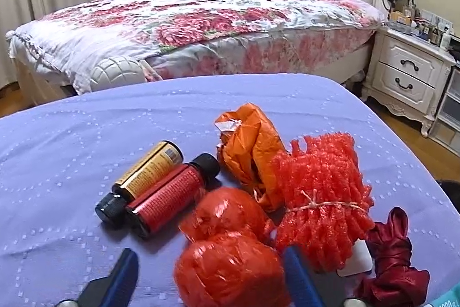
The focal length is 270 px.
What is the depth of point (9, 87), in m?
1.96
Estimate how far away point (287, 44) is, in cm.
69.7
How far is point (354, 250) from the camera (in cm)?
14.4
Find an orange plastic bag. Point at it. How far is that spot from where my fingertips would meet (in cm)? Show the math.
Where the fingertips would meet: pixel (209, 255), depth: about 13.1 cm
Orange plastic bag: pixel (249, 148), depth: about 16.1 cm
Ahead = object depth - fingertip depth = 16.1 - 13.1 = 3.0 cm
Right of the fingertips: about 2.4 cm
Down from the fingertips: about -5.7 cm
Total distance = sqrt(ahead^2 + right^2 + down^2) = sqrt(3.0^2 + 2.4^2 + (-5.7)^2) = 6.9 cm
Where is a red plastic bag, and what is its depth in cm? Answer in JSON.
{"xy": [229, 277], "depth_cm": 10.3}
